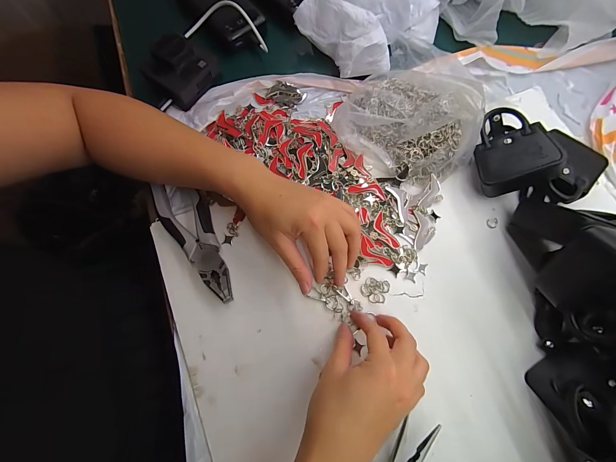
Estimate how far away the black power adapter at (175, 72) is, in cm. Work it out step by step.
Opposite edges: (151, 47), (210, 87)
Real span ≈ 9.5 cm
Span in the image = √((210 - 151)² + (87 - 47)²) = 71 px
Focal length ≈ 270 px
Depth = focal length · real span / span in the image = 270 · 9.5 / 71 = 36.1 cm
